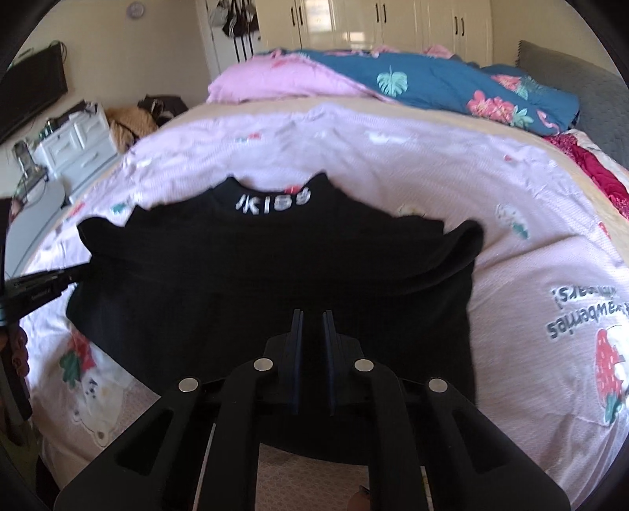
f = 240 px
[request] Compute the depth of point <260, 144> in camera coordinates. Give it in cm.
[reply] Approx. 42.2 cm.
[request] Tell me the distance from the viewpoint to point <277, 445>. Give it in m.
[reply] Approx. 0.110 m.
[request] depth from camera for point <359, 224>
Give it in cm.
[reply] Approx. 23.1 cm.
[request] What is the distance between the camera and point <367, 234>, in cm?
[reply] Approx. 21.9 cm.
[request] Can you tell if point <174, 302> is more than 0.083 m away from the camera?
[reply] Yep.
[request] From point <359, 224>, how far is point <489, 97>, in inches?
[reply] Approx. 32.4 in.
